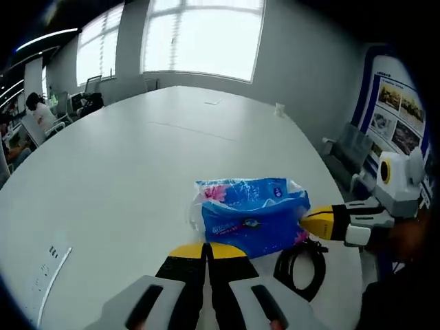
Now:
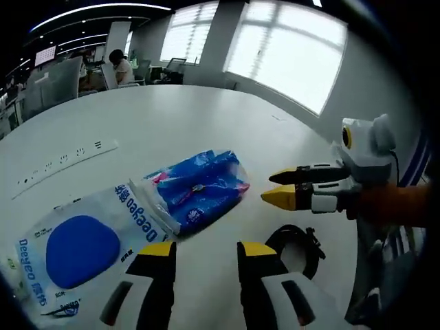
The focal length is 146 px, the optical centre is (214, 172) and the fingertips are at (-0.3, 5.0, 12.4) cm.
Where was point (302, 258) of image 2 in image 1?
[310, 268]
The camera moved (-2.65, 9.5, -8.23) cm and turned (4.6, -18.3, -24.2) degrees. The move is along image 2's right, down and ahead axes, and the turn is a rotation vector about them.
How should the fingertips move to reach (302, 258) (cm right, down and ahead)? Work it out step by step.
In image 1: (310, 268)
Lens distortion: too large to triangulate
Depth by eye ≈ 15.6 cm
Right of the camera ≈ 12.7 cm
Down from the camera ≈ 12.5 cm
From the fingertips = (right, down, depth) − fingertips = (12.7, 12.5, 15.6) − (-0.3, 5.0, 12.4) = (13.0, 7.5, 3.2) cm
If I closed now, would that point be between the fingertips? no
